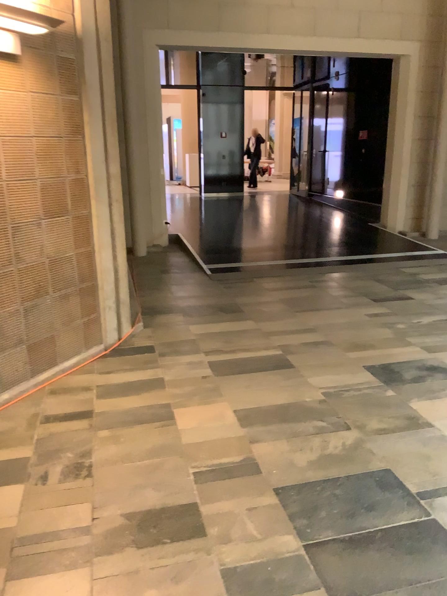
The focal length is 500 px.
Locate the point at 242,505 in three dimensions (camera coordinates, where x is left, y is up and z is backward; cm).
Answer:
(-8, -91, -215)

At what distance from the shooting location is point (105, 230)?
374cm

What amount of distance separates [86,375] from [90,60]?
6.98 feet

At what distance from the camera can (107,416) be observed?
2889 mm

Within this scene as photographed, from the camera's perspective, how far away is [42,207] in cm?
311

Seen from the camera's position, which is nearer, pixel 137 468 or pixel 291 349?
pixel 137 468

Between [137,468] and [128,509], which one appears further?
[137,468]

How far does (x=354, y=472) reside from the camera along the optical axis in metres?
2.36

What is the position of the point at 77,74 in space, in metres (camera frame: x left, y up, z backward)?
(0.98, 1.48, -3.30)

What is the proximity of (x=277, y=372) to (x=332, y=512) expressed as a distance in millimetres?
1404

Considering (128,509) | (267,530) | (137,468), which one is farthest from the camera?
(137,468)

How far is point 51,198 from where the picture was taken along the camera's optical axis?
318cm

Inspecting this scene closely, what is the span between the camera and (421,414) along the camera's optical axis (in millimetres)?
2852

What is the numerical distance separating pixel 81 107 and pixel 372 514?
3.01 meters

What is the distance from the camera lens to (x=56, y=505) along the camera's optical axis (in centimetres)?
217

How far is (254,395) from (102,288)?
148 cm

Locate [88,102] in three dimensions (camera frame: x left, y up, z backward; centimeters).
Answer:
(93, 133, -340)

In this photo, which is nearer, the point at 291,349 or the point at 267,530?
the point at 267,530

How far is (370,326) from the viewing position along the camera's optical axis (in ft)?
14.1

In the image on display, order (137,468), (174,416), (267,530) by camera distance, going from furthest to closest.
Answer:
(174,416), (137,468), (267,530)

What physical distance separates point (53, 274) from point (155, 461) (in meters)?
1.49

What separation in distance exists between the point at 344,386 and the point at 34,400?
6.45 feet

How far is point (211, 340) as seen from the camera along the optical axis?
13.3 feet
